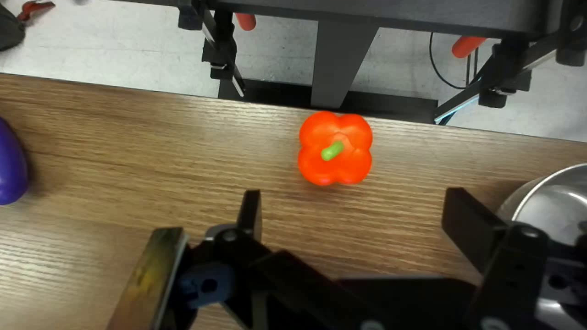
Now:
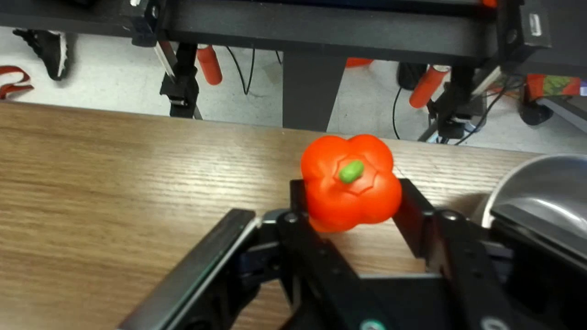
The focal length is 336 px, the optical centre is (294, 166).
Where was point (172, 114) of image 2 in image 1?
[212, 78]
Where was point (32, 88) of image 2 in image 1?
[53, 5]
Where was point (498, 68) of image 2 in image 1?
[554, 51]
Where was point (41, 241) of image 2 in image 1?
[119, 211]
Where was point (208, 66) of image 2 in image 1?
[243, 16]
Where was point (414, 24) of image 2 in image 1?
out of view
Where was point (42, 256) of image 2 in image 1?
[122, 224]
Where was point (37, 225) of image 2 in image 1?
[114, 197]
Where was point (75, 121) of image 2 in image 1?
[131, 101]
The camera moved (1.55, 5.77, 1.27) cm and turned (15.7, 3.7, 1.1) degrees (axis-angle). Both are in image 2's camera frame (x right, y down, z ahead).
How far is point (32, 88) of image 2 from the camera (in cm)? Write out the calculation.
Same point in image 1: (53, 5)
Lens distortion: small
Without the rotation = (53, 5) rotated by (-15.7, -3.7, -1.1) degrees = (39, 107)
Shift in y = 107 - 88 = 19 px
Pixels from centre = 107 - 166 = -59 px
Depth = (focal length * move down - pixels from centre * move ahead) / shift = (336 * 5.77 - (-59) * 1.27) / 19 = (1938.72 - (-74.93)) / 19 = 2013.65 / 19 = 106.0 cm
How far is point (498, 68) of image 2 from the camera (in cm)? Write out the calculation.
Same point in image 1: (554, 51)
Lens distortion: small
Without the rotation = (554, 51) rotated by (-15.7, -3.7, -1.1) degrees = (507, 146)
Shift in y = 146 - 68 = 78 px
Pixels from centre = 146 - 166 = -20 px
Depth = (focal length * move down - pixels from centre * move ahead) / shift = (336 * 5.77 - (-20) * 1.27) / 78 = (1938.72 - (-25.4)) / 78 = 1964.12 / 78 = 25.2 cm
